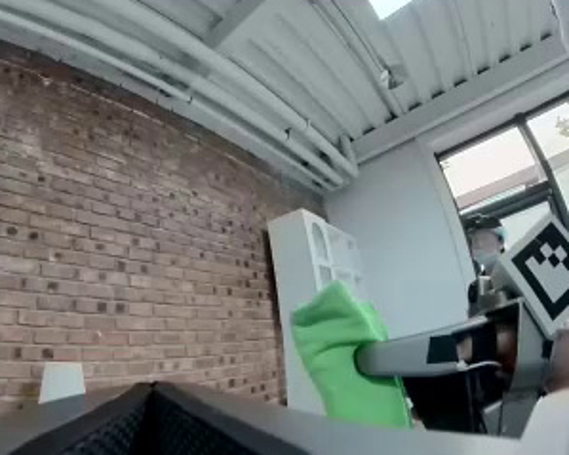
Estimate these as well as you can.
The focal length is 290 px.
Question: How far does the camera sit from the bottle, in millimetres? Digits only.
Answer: bottle not found

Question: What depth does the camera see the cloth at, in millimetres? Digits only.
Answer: 246

